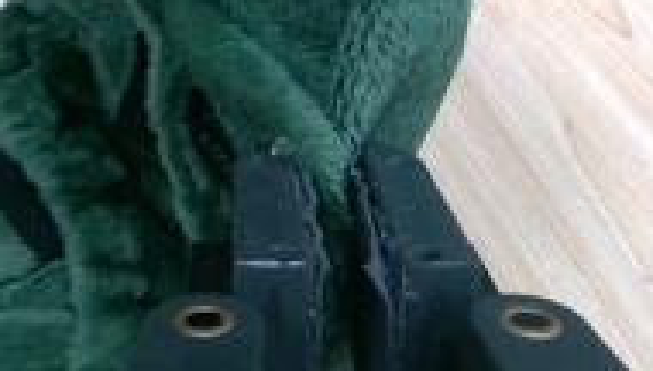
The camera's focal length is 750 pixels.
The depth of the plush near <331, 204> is 92 millimeters.
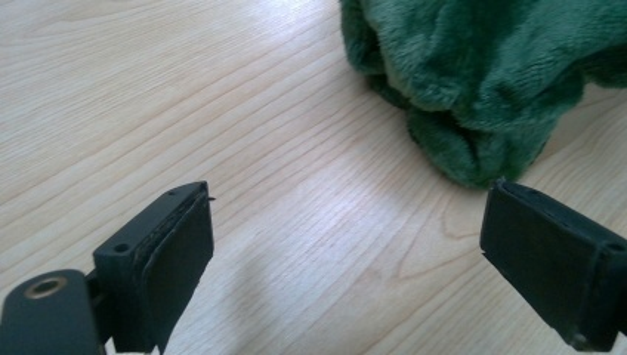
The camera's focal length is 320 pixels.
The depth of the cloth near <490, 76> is 113 millimeters.
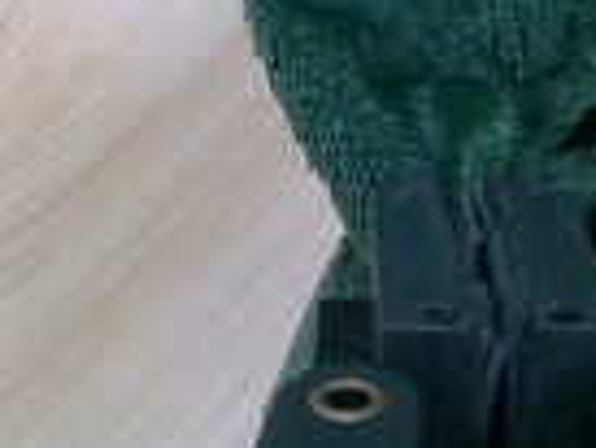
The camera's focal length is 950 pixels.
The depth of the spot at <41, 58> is 276 millimeters.
